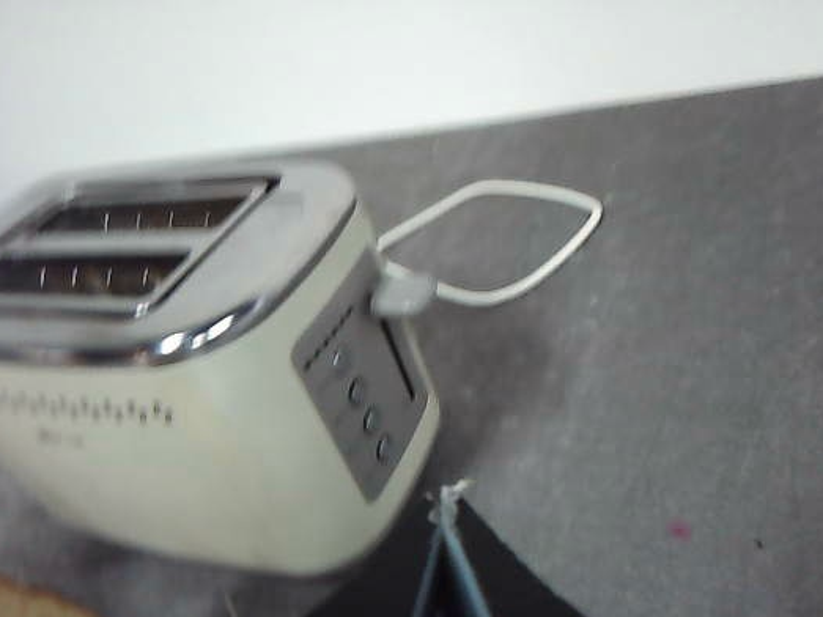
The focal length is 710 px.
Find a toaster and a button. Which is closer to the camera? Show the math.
Toaster: at (164, 345), depth ≈ 27.2 cm
Button: at (356, 389), depth ≈ 33.8 cm
Compare the depths: 27.2 < 33.8
Closer: toaster
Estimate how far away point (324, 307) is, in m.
0.312
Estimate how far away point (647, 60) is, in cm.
70.7
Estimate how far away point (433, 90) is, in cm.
79.3
